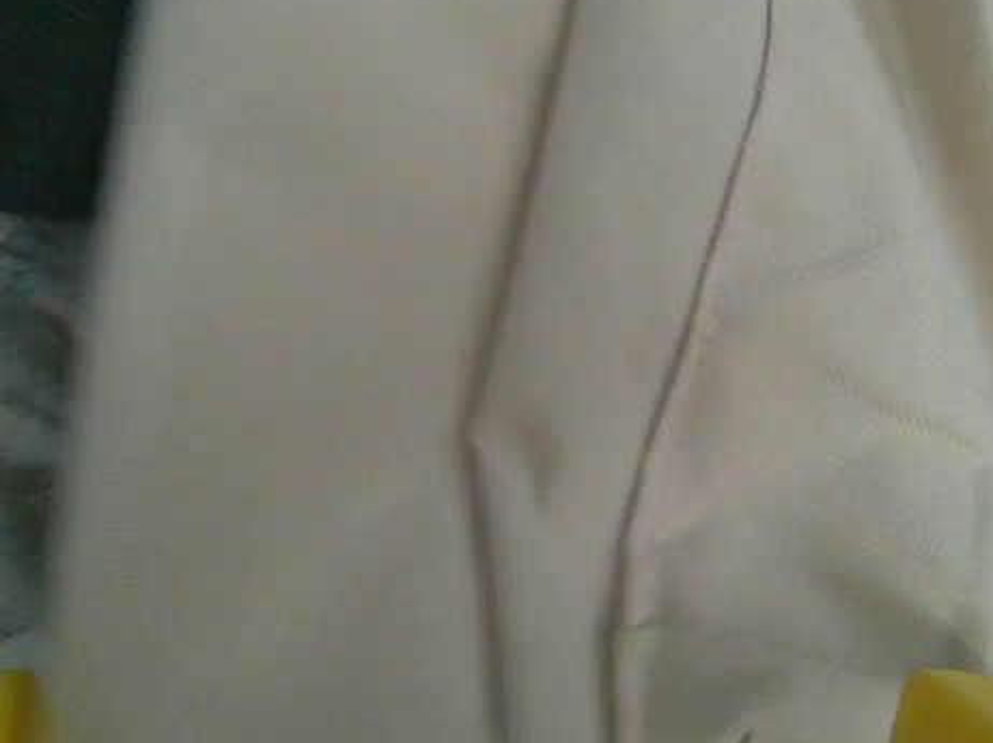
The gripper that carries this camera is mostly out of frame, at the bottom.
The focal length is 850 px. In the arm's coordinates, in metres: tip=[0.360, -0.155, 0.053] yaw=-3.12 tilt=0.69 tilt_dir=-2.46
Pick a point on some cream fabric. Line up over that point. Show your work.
Cream fabric: at (795, 423)
Going straight down, the gripper lands at: (335, 632)
Gap right in the image ≈ 0.100 m
Gap up in the image ≈ 0.027 m
Image right, in the arm's axes = (cos(yaw), sin(yaw)) = (cos(-3.12), sin(-3.12)) = (-1.000, -0.022)
Image up, in the arm's axes = (-sin(yaw), cos(yaw)) = (0.022, -1.000)
Move = gap right · image right + gap up · image up = 0.100 · (-1.000, -0.022) + 0.027 · (0.022, -1.000) = (-0.099, -0.029) m
New position = tip + move = (0.360, -0.155) + (-0.099, -0.029) = (0.261, -0.184) m
Distance to move = √((-0.099)² + (-0.029)²) = 0.103 m
Lined up to begin with (within 0.02 m)? 0.103 ≥ 0.02, so no
